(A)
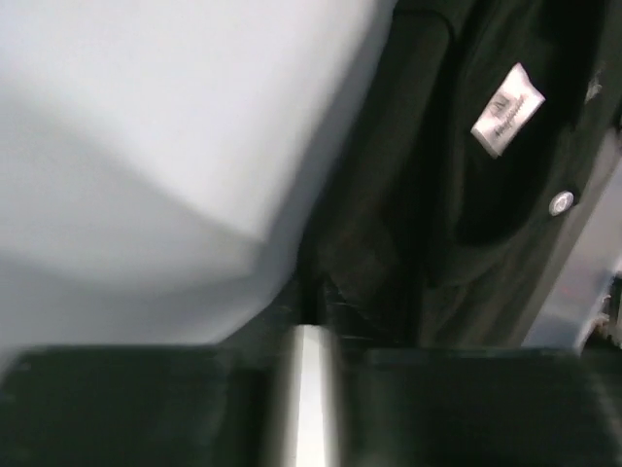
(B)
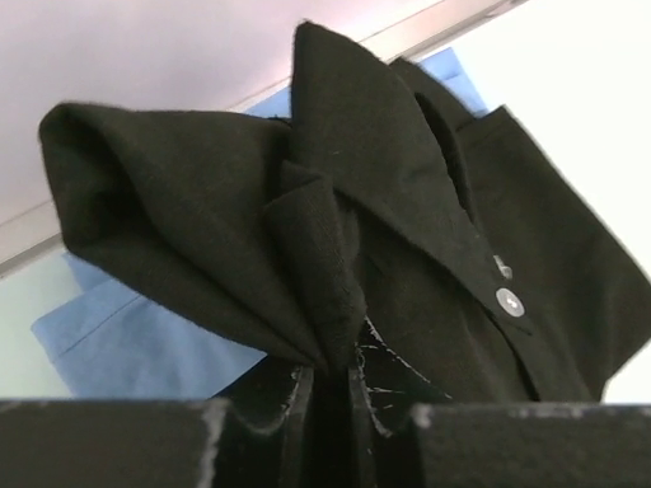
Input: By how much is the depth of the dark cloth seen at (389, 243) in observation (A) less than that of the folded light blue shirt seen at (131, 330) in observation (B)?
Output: 7.6 cm
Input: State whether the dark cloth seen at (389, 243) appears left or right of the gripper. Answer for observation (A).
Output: right
